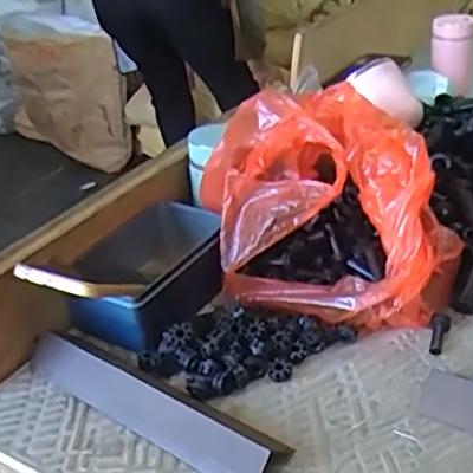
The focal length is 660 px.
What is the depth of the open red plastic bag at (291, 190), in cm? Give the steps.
Edge pixels: (221, 242), (463, 242)
True size ≈ 22.3 cm
Size in the image = 463 - 221 = 242 px
Depth = focal length · true size / size in the image = 660 · 22.3 / 242 = 60.8 cm
